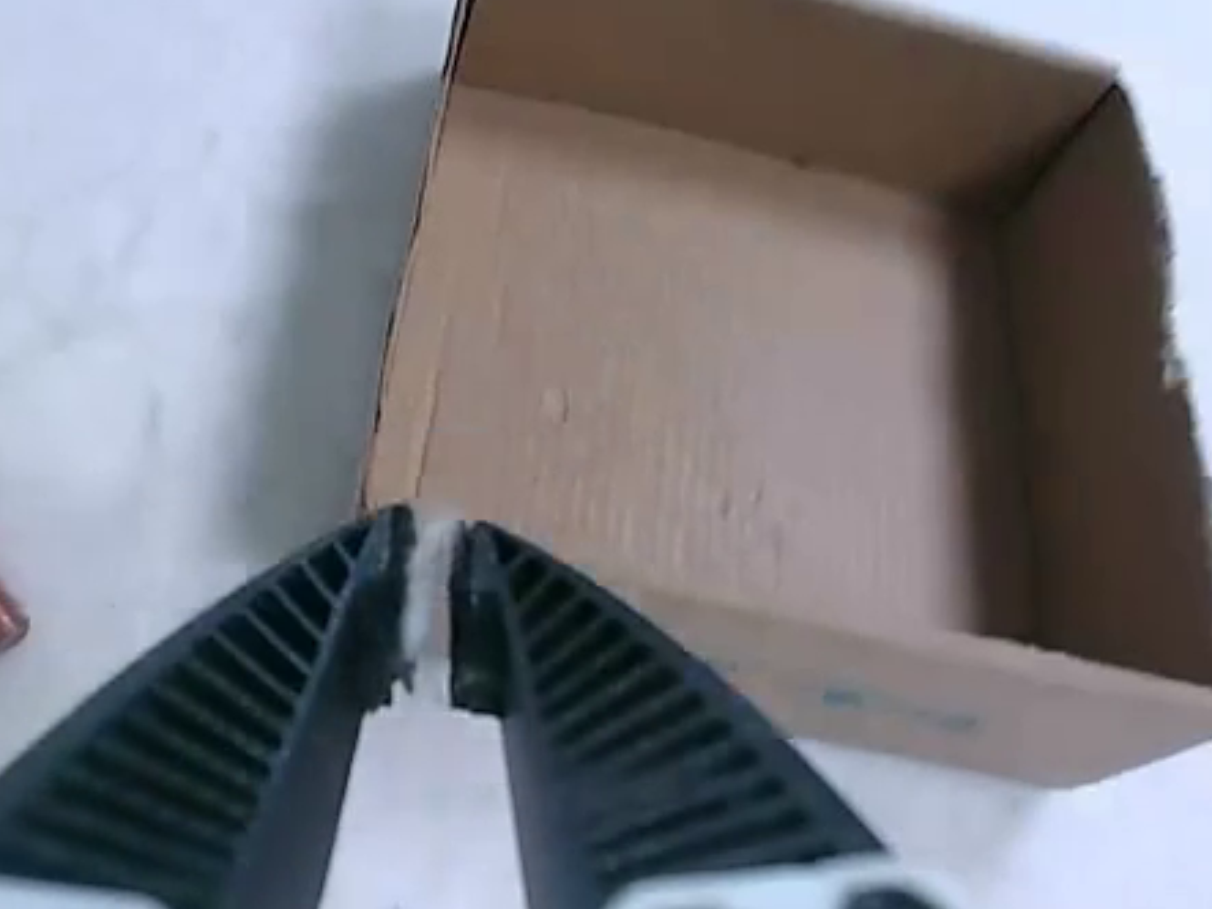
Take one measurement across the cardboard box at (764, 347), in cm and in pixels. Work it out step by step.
Actual span ≈ 16.7 cm
Edges: (412, 257), (1199, 460)
Apparent span = √((1199 - 412)² + (460 - 257)²) = 813 px
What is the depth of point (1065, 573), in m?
0.267
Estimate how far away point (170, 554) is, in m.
0.227
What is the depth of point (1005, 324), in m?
0.313
